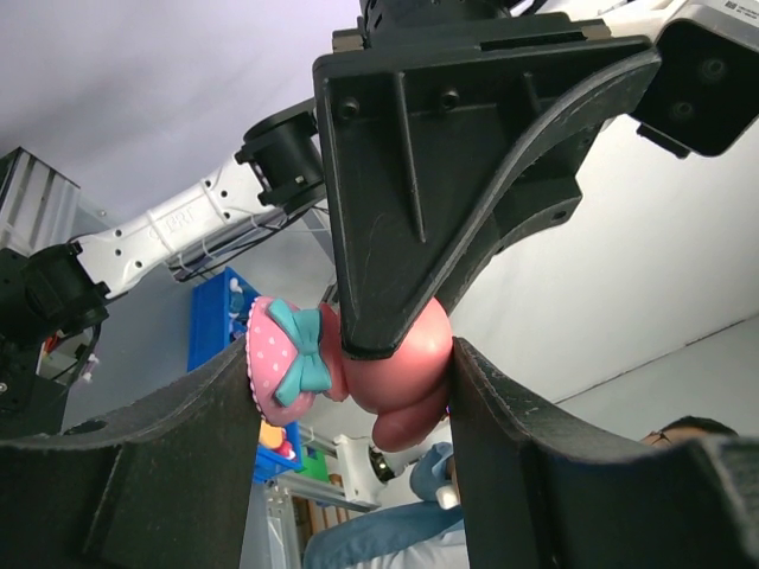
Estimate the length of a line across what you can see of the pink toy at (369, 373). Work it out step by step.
Physical span ≈ 5.2 cm
Edges: (249, 372), (443, 375)
Apparent span = √((443 - 249)² + (375 - 372)²) = 194 px
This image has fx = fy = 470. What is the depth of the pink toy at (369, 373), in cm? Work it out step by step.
Distance from the camera = focal length · physical span / apparent span = 470 · 5.2 / 194 = 12.6 cm
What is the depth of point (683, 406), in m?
1.38
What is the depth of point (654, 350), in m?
1.60
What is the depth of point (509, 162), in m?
0.13
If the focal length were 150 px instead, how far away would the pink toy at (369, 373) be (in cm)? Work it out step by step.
Distance from the camera = focal length · physical span / apparent span = 150 · 5.2 / 194 = 4.0 cm
